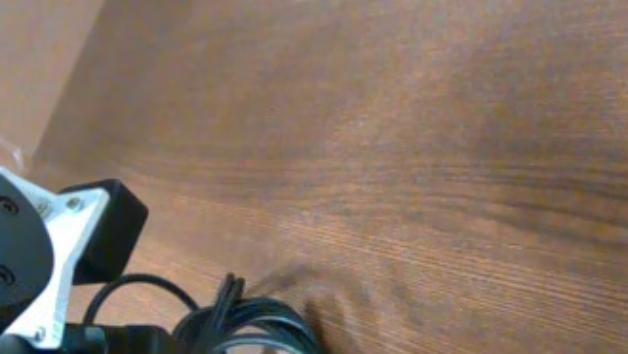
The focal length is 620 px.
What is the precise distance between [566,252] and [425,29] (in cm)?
18.2

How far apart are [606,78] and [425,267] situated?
124 millimetres

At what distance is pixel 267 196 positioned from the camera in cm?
44.0

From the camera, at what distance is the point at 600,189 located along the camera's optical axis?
26.9cm

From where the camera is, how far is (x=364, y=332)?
330mm

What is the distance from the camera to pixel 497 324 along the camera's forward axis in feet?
0.908

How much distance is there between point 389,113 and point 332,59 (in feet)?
0.288

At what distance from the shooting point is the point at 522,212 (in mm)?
292

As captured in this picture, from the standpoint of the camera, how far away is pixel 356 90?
1.374 ft

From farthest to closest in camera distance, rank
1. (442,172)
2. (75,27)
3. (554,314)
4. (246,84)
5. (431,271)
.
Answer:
(75,27) → (246,84) → (442,172) → (431,271) → (554,314)

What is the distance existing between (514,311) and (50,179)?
0.674 meters

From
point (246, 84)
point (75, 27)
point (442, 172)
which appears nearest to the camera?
point (442, 172)

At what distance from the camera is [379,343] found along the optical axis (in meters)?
0.319

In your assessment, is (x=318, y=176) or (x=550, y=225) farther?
(x=318, y=176)

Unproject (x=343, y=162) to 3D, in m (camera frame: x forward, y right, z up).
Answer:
(0.397, 0.019, 0.009)

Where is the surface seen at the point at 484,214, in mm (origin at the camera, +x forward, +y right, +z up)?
(306, 84, -19)

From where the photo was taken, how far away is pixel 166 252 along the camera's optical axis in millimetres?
510

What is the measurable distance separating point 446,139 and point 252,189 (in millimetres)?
167

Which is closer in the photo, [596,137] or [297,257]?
[596,137]

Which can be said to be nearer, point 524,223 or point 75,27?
point 524,223

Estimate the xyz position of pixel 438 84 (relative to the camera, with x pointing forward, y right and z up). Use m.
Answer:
(0.366, 0.073, 0.054)

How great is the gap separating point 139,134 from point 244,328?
14.08 inches

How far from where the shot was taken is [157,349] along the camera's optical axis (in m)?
0.246
